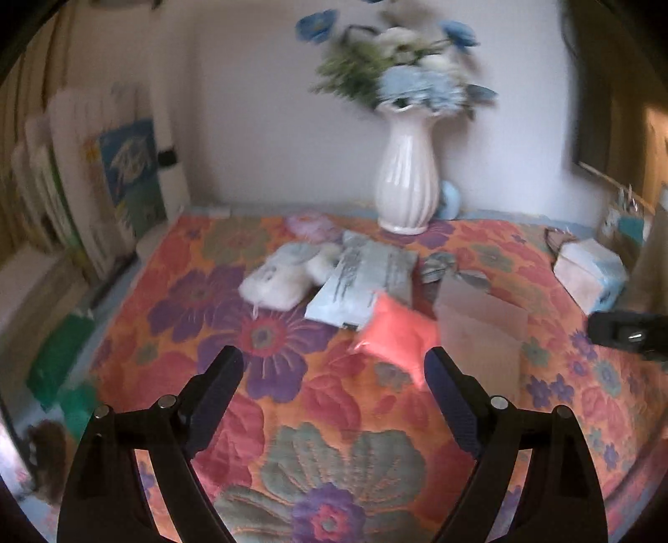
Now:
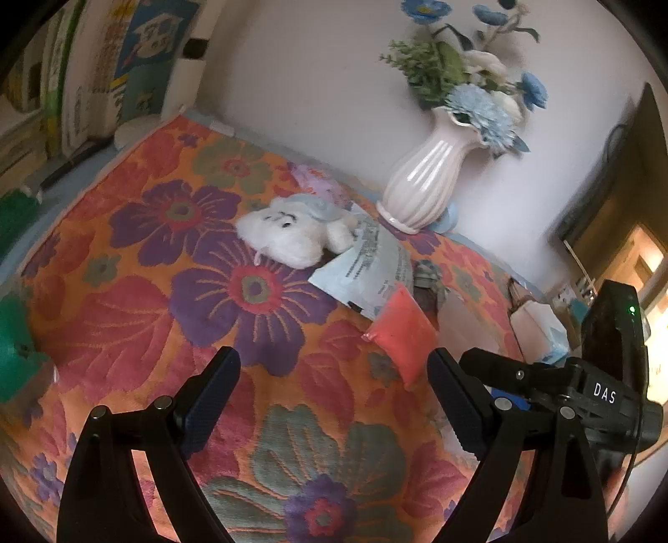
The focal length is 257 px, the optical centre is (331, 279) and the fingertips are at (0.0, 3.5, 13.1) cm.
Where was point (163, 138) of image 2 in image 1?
[173, 240]
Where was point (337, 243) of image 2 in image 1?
[319, 275]
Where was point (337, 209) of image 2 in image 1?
[313, 246]
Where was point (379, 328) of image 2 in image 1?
[362, 340]
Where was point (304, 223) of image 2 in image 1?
[281, 271]
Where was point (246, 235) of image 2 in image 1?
[246, 296]
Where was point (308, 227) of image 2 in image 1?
[284, 274]
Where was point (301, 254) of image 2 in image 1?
[282, 297]
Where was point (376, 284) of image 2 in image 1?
[364, 298]
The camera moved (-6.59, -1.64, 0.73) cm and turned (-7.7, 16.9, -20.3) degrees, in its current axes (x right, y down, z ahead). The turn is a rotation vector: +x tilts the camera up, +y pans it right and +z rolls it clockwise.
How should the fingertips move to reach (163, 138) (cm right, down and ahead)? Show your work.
Same point in image 1: (173, 240)
Lens distortion: too large to triangulate
Depth by eye ≈ 20.0 cm
Right of the camera ≈ -17.9 cm
Down from the camera ≈ -15.1 cm
From the fingertips = (right, down, depth) - fingertips = (-17.9, -15.1, 20.0) - (0.0, 3.5, 13.1) = (-17.9, -18.6, 6.9) cm
If I closed now, would that point be between the fingertips? no
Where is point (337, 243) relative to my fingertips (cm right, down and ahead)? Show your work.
Same point in image 1: (319, 275)
Lens distortion: small
Corrected for the turn = (319, 275) rotated by (7.7, -16.9, 20.3) degrees = (249, 221)
Disparity in x = 249 - 337 = -88 px
Pixels from centre = 249 - 331 = -82 px
Depth = (focal length × move right - pixels from centre × move ahead) / disparity = (257 × (-6.59) - (-82) × 0.73) / (-88) = (-1693.63 - (-59.86)) / (-88) = -1633.77 / (-88) = 18.6 cm
Right of the camera = (x - centre x) × depth / focal length = (337 - 331) × 18.6 / 257 = 0.4 cm
Down from the camera = (y - centre y) × depth / focal length = (243 - 279) × 18.6 / 257 = -2.6 cm
From the fingertips = (right, down, depth) - fingertips = (0.4, -2.6, 18.6) - (0.0, 3.5, 13.1) = (0.4, -6.1, 5.5) cm
If I closed now, would that point be between the fingertips? no
